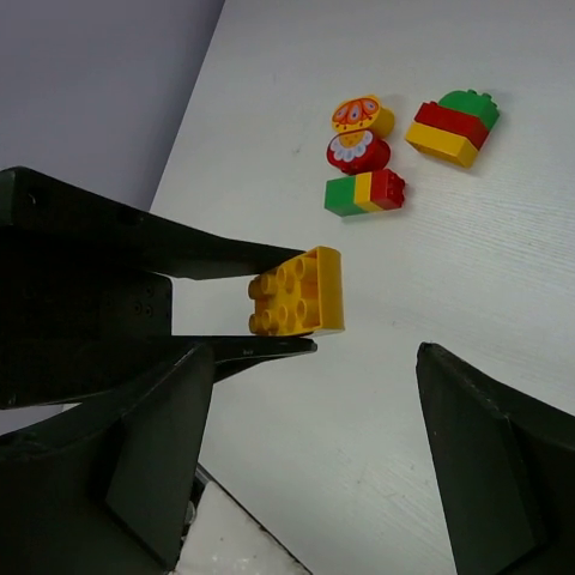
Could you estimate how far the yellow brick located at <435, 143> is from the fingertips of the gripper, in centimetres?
34.5 centimetres in a straight line.
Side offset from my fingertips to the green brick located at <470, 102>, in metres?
Roughly 0.139 metres to the right.
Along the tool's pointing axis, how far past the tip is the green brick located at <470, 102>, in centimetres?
32.1 centimetres.
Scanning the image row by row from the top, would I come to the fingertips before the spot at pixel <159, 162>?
No.
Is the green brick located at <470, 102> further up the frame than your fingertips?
Yes.
